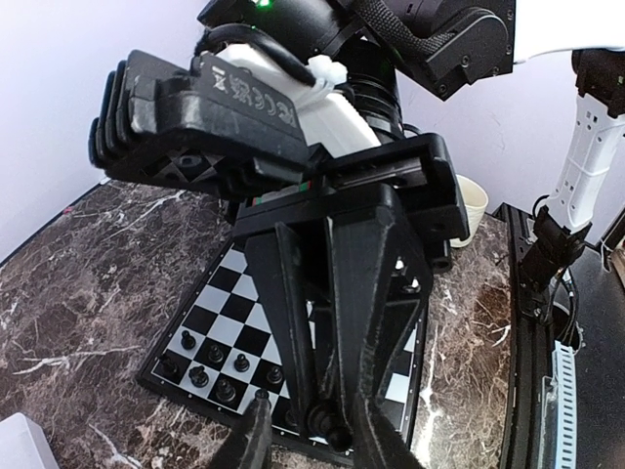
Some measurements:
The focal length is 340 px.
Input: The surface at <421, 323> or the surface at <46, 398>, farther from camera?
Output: the surface at <421, 323>
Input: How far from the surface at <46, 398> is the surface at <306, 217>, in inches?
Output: 14.1 inches
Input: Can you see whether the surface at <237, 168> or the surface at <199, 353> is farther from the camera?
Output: the surface at <199, 353>
